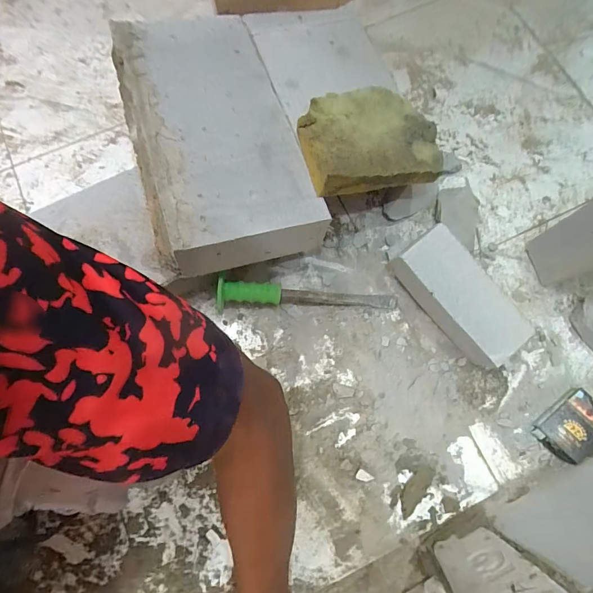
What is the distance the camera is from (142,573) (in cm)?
50.8

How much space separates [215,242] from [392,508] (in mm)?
437

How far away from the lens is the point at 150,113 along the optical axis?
49.9 cm

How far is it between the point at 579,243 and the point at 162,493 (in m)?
0.669

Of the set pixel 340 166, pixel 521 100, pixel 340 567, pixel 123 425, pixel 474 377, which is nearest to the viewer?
pixel 123 425

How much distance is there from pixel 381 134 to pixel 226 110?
0.220 m

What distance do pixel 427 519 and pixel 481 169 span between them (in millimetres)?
564

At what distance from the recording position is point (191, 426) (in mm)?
210

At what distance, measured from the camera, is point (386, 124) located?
20.29 inches

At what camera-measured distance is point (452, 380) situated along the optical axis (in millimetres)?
563

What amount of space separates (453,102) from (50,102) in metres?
0.744

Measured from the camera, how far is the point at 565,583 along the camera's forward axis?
0.344 m

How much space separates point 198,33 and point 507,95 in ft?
1.806

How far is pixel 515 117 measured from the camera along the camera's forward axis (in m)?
0.673

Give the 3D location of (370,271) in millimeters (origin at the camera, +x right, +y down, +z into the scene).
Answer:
(123, -42, 622)

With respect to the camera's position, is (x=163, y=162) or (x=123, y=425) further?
(x=163, y=162)

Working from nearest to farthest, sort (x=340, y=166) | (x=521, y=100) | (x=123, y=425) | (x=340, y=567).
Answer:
(x=123, y=425) < (x=340, y=166) < (x=340, y=567) < (x=521, y=100)

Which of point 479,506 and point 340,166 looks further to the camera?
point 479,506

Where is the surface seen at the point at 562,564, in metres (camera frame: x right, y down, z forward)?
(0.261, 0.263, 0.366)

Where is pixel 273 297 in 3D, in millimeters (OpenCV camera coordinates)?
(-35, 1, 565)

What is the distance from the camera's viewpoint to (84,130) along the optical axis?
68.2 cm

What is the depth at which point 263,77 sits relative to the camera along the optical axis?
1.852ft
